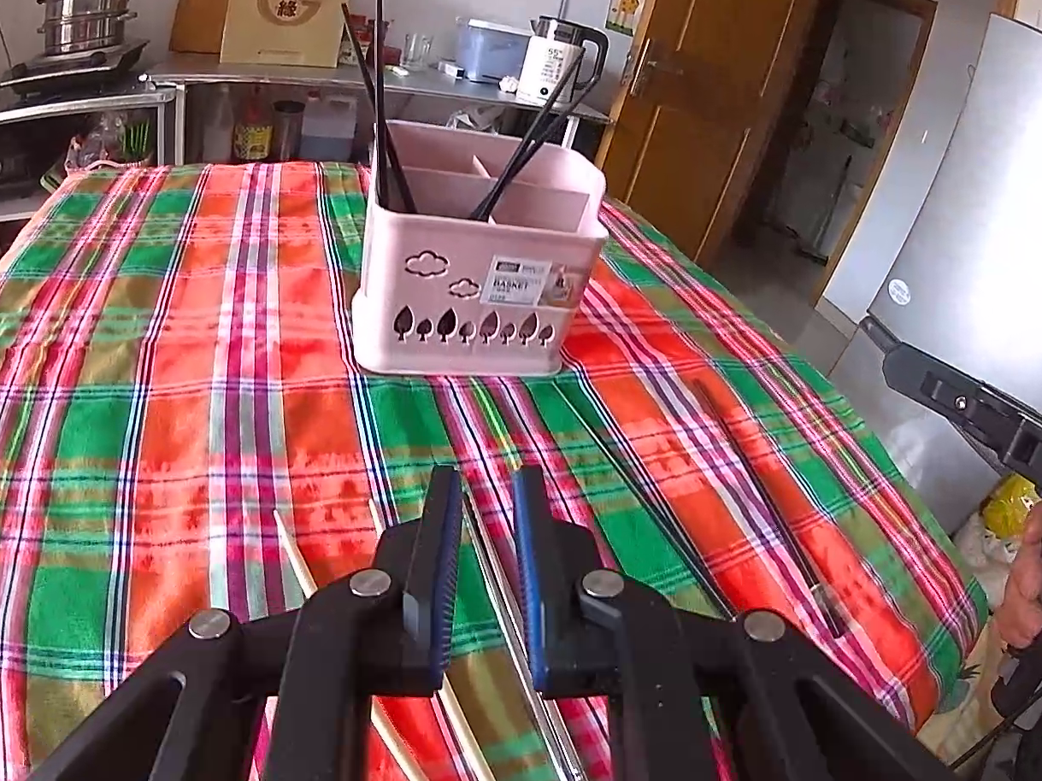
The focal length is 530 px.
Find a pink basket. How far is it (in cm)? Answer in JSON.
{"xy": [457, 296], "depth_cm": 32.0}
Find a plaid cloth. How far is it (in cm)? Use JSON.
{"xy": [149, 381], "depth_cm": 26.8}
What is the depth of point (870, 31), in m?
2.236
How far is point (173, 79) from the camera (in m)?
0.880
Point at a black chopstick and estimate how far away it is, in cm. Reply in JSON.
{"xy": [700, 389], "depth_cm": 40.0}
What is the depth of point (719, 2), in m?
1.226
